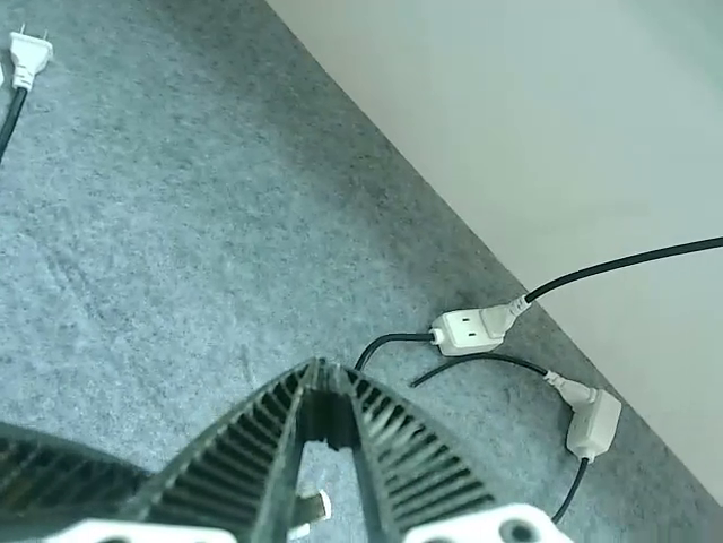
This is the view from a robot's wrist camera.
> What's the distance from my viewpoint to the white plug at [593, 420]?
~35.7 cm
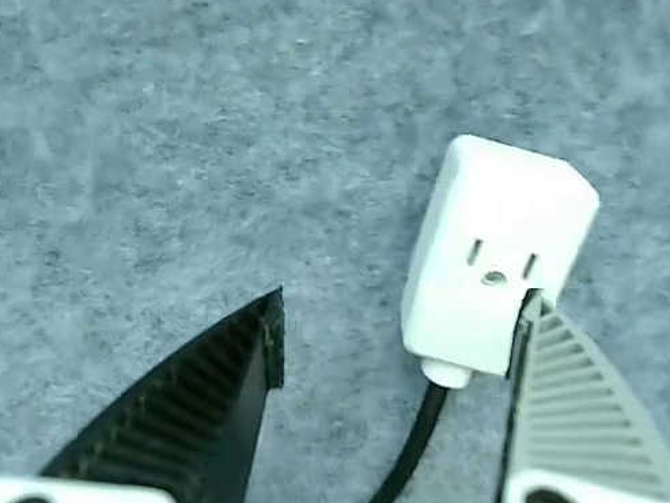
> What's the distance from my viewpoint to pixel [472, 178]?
~12.5 cm
